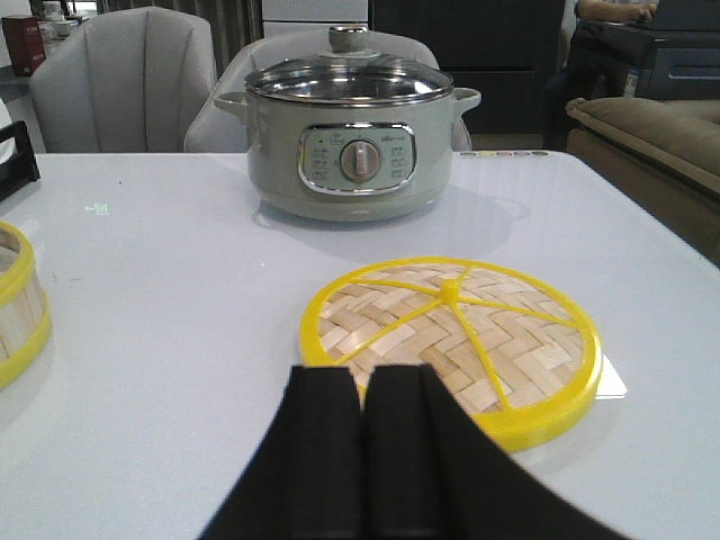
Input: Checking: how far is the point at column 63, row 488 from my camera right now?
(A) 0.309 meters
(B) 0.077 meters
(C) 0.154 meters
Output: (A)
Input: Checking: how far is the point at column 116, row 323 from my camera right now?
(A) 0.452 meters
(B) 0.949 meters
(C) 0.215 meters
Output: (A)
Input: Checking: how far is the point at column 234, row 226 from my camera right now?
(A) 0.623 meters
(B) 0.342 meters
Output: (A)
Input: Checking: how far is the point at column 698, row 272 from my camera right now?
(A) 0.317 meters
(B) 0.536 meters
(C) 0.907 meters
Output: (B)
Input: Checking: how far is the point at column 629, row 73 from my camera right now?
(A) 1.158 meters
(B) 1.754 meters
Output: (B)
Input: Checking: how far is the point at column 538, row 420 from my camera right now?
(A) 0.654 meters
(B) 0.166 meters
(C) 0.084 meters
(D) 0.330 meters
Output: (D)
